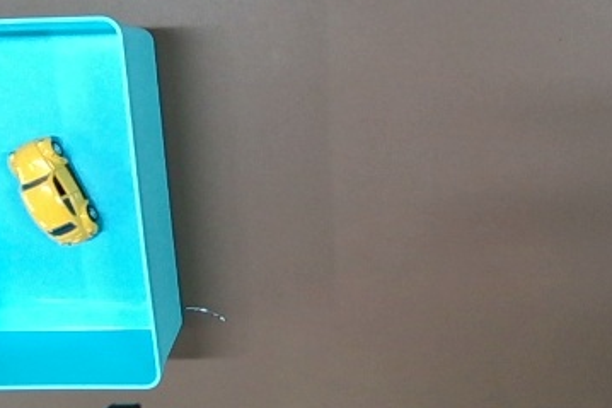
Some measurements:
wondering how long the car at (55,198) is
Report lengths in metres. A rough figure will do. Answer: Roughly 0.10 m.
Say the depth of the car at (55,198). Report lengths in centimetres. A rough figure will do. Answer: Roughly 61 cm.
